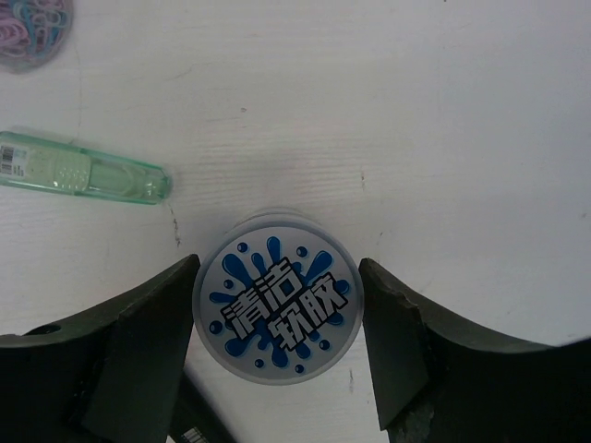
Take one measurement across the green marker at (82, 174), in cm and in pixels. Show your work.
Actual size ~ 2.3 cm
Endpoints: (79, 195), (87, 149)
Size in the image = sqrt((87 - 79)**2 + (195 - 149)**2) = 47 px
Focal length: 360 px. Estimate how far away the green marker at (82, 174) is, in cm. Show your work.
Depth = focal length * actual size / size in the image = 360 * 2.3 / 47 = 17.6 cm
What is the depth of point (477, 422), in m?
0.059
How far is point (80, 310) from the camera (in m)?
0.197
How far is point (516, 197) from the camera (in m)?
0.208
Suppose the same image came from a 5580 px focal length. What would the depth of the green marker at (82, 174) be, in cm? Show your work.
Depth = focal length * actual size / size in the image = 5580 * 2.3 / 47 = 273.1 cm
